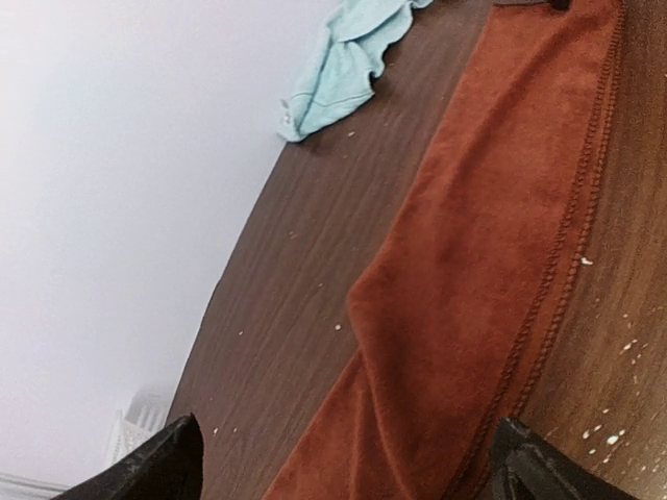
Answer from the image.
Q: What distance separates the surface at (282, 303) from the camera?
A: 379 millimeters
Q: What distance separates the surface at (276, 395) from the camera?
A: 336 millimeters
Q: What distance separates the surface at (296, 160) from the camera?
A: 468 millimeters
